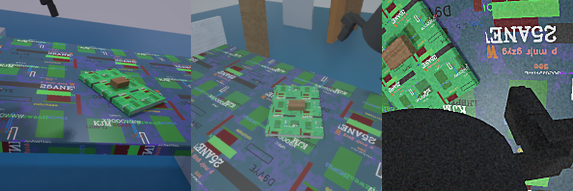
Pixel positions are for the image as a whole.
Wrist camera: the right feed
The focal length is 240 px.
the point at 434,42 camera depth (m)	0.313
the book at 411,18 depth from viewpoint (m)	0.309
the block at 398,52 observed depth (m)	0.315
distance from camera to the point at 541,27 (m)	0.281
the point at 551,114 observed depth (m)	0.318
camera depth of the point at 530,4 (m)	0.274
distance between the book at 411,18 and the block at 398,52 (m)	0.050
